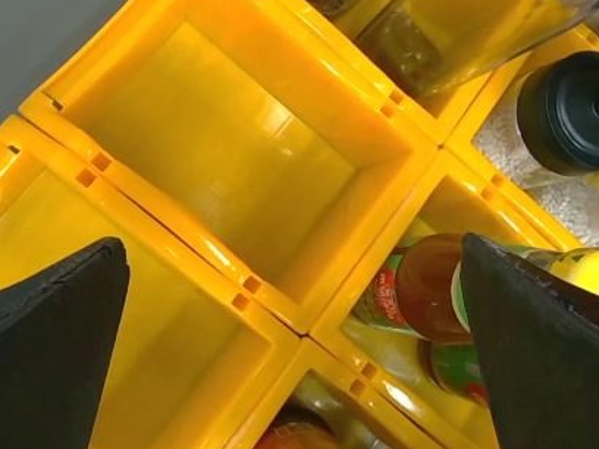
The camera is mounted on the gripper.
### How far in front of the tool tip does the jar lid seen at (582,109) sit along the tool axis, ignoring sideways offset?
0.127 m

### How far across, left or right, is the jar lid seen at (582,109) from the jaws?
right: 0.143 m

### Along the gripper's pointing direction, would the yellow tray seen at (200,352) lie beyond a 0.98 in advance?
yes

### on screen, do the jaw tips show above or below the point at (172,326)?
above

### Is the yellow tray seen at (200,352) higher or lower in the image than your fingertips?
lower

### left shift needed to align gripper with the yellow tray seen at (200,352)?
yes

